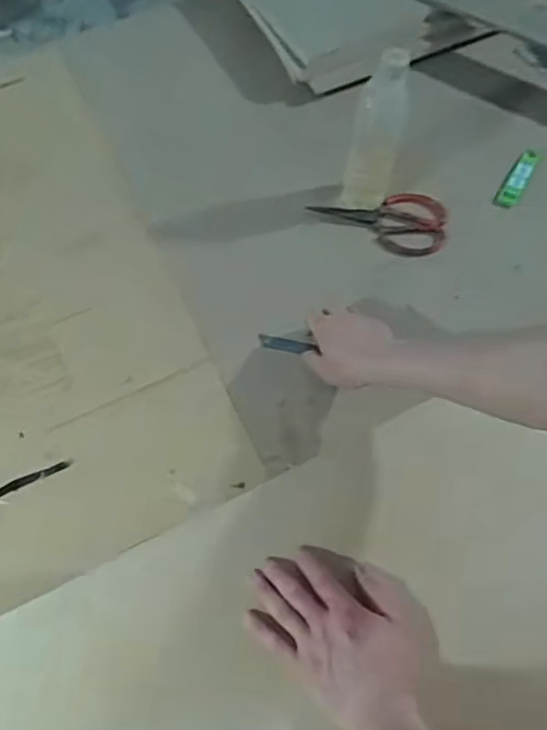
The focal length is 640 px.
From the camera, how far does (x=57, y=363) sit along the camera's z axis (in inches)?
31.39

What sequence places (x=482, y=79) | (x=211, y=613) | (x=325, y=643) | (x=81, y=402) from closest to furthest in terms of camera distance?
(x=325, y=643) → (x=211, y=613) → (x=81, y=402) → (x=482, y=79)

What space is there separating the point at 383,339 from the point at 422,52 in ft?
1.704

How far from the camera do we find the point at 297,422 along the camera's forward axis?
768 millimetres

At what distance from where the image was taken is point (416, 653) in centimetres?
57.2

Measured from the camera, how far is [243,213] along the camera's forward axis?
872mm

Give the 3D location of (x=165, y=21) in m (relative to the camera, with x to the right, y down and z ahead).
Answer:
(-0.169, -0.530, 1.021)

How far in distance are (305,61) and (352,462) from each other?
0.596m

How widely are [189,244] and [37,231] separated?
0.692ft

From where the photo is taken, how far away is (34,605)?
63.6 centimetres

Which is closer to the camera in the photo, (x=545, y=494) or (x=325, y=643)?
(x=325, y=643)

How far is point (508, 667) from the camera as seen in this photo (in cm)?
59.2

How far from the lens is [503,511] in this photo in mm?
748

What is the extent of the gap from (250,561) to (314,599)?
0.134 metres

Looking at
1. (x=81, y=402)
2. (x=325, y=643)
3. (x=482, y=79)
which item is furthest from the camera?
(x=482, y=79)

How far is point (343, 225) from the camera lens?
87.4 cm

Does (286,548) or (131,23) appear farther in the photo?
(131,23)

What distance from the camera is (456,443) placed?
74.7 cm

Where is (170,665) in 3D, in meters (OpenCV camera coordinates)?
(-0.107, 0.313, 0.648)

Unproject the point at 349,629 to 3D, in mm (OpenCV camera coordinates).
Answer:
(69, 241, 575)

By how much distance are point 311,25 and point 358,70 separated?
0.090m

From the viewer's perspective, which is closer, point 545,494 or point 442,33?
point 545,494

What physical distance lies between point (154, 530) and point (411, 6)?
0.787 m
